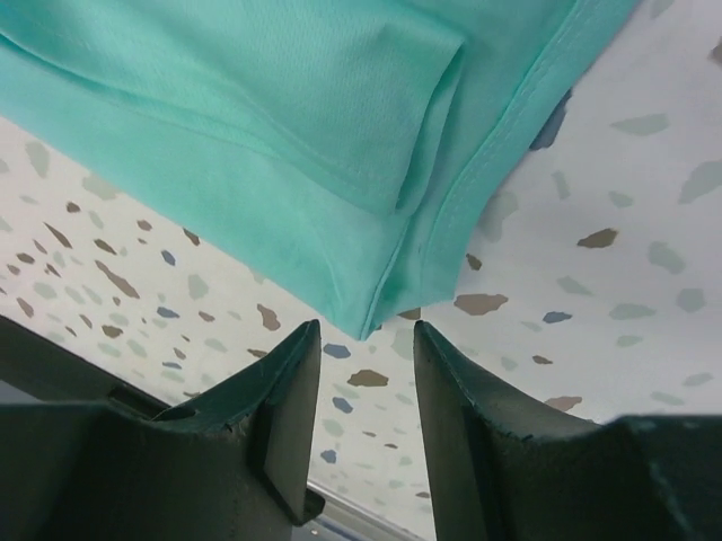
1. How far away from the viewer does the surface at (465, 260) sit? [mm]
180
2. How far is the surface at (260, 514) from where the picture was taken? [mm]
71
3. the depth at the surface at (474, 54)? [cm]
12.0
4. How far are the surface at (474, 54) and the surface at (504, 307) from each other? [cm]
10.6
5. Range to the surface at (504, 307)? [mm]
190
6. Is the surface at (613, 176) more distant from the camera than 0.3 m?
Nope.
